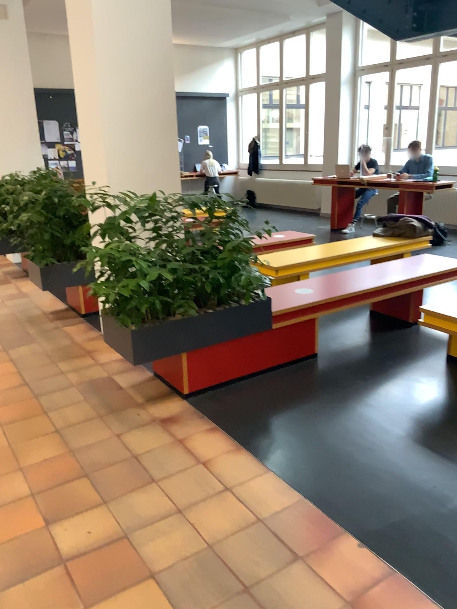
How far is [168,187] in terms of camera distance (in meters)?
3.88

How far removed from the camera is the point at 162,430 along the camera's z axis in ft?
9.16

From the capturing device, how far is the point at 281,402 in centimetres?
308

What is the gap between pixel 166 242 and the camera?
303cm

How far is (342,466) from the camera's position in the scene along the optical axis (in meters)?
2.44

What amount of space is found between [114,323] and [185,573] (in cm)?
146

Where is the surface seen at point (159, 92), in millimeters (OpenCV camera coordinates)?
(-485, -1464, 3623)

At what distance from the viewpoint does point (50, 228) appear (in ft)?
14.8

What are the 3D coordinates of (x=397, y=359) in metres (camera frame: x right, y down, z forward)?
(1.22, 0.44, 3.64)

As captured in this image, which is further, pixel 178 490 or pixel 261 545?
pixel 178 490

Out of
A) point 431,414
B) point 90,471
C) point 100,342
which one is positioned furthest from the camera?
point 100,342

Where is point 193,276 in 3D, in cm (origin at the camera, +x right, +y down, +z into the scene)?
(-20, -13, 300)

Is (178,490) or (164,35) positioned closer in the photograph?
(178,490)

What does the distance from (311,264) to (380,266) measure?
2.00ft

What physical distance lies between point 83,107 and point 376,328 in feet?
9.43

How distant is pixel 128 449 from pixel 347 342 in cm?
199

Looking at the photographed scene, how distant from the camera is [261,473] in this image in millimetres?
2408

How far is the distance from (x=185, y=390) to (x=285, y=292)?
1034mm

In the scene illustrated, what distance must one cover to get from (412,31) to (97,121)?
7.13 feet

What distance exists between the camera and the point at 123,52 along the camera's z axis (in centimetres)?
344

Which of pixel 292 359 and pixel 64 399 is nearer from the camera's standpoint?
pixel 64 399

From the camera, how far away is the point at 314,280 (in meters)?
4.01

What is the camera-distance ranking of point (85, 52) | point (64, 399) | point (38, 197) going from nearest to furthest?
point (64, 399), point (85, 52), point (38, 197)
